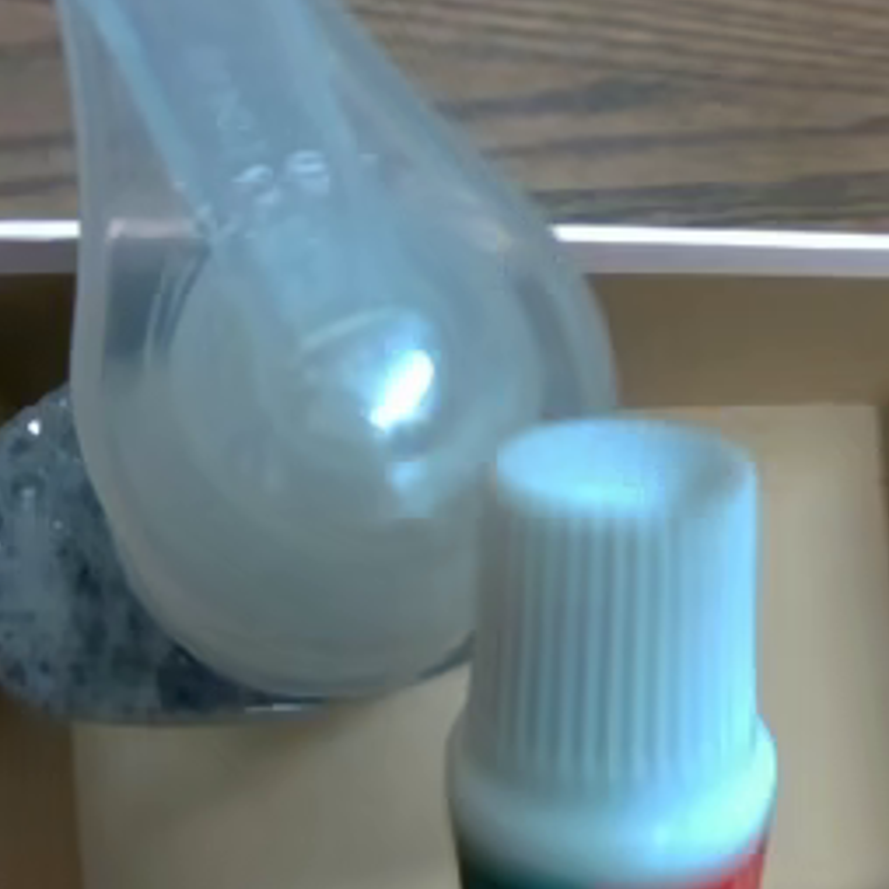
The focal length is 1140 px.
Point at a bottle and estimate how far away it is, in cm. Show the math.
Location: (614, 764)
Edges: (453, 819), (768, 819)
Size in pixels = 768 - 453 = 315 px
Real size ≈ 1.9 cm
Distance = focal length * real size / size in pixels = 1140 * 1.9 / 315 = 6.9 cm
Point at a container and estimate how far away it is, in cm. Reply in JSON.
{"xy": [176, 883], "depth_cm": 21.9}
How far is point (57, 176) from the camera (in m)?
0.22
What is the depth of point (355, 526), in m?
0.10
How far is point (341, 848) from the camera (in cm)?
22.9
